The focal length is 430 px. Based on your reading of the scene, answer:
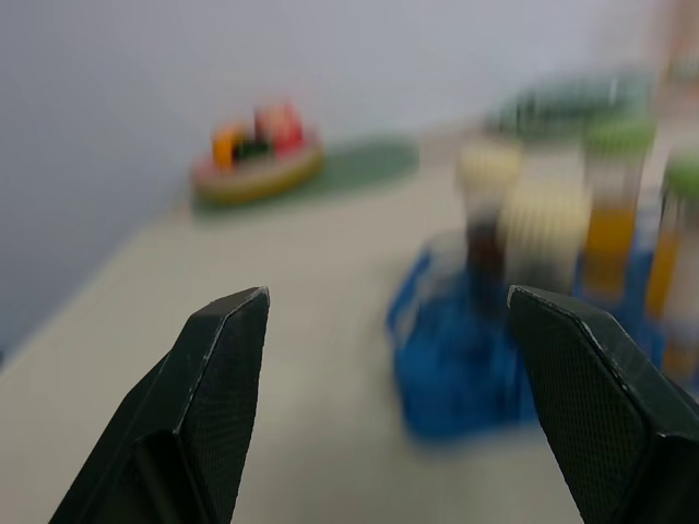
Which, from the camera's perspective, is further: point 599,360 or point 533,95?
point 533,95

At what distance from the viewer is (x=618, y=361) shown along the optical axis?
0.216 feet

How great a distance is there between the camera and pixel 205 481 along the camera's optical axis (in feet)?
0.21

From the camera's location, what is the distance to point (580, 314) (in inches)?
2.98

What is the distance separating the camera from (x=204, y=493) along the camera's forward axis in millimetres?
63

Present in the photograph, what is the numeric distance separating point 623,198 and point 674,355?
8.0 cm

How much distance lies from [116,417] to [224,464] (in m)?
0.02

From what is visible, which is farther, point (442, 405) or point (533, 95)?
point (533, 95)

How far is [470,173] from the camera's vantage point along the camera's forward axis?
8.39 inches

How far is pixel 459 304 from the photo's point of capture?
246 millimetres

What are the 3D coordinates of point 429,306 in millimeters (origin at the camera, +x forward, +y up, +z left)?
(250, -24, -45)

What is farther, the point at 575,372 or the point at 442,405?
the point at 442,405

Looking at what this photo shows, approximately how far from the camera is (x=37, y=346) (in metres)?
0.38

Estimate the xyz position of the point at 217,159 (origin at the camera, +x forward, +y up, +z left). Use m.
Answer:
(0.610, 0.148, 0.187)

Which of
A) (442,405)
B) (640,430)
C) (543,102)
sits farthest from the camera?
(543,102)

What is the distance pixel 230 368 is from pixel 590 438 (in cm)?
6.0

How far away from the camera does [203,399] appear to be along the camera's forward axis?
64 millimetres

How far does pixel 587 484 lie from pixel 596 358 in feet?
0.07

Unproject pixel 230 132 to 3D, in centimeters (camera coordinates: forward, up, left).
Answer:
(63.2, 19.3, 17.5)

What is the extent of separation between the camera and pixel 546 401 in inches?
3.30

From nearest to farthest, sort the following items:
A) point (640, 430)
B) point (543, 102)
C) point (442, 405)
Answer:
point (640, 430) < point (442, 405) < point (543, 102)

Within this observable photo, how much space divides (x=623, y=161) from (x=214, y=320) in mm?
214
